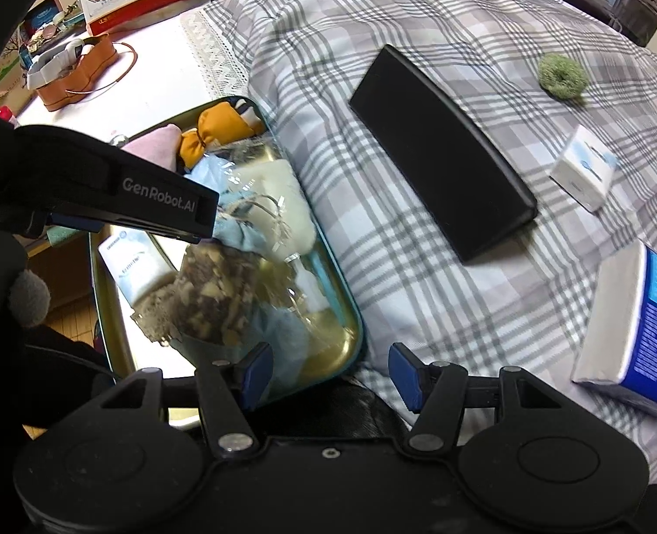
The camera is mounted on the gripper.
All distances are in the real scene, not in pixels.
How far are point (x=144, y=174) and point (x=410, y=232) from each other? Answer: 17.0 cm
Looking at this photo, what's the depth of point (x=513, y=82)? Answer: 27.1 cm
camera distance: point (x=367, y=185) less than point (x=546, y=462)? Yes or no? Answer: No
